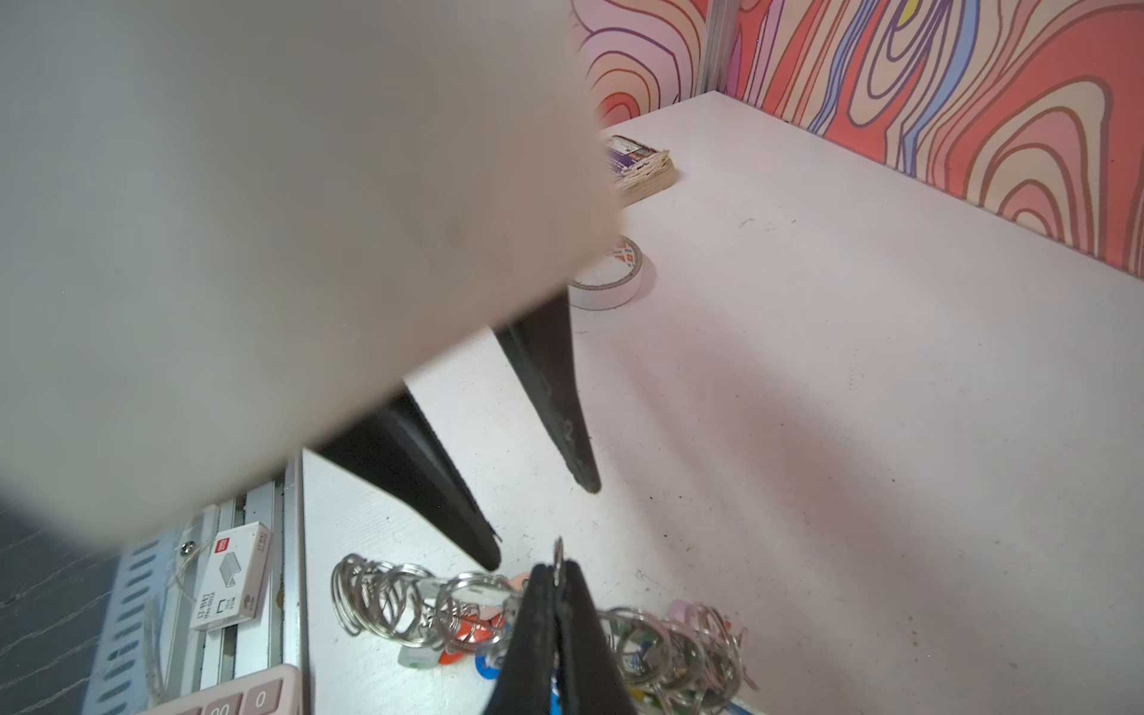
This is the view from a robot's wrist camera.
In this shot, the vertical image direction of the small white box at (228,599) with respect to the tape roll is down.
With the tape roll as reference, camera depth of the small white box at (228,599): closer.
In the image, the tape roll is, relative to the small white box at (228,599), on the right.
